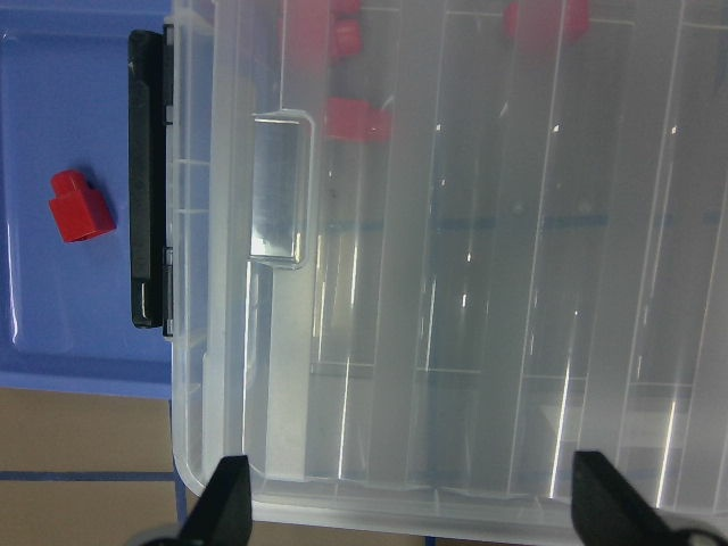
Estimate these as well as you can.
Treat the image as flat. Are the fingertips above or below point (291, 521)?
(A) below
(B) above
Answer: (B)
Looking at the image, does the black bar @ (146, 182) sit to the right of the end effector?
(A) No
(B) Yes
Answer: (A)
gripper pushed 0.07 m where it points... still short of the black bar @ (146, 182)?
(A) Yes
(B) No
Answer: (A)
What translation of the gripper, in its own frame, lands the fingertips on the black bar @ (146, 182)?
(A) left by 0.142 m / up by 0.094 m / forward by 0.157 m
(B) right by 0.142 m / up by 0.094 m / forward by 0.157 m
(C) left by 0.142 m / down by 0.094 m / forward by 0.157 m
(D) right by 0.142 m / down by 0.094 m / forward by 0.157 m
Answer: (A)
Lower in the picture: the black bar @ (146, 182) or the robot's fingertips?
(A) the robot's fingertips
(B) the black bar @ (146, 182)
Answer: (A)
